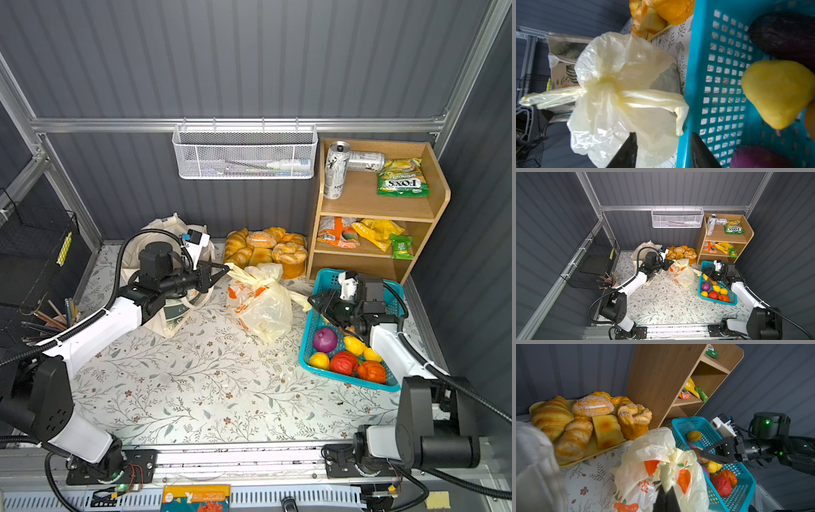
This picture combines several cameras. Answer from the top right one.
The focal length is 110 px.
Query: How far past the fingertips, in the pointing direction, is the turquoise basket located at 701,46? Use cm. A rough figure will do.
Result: 5 cm
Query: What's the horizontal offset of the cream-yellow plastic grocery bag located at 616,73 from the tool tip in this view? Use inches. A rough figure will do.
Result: left by 3 in
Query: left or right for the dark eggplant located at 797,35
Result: right
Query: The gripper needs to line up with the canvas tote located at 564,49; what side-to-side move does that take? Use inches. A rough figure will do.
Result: left by 11 in
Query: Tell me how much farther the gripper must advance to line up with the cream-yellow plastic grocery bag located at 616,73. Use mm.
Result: 88 mm
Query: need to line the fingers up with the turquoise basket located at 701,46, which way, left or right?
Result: right
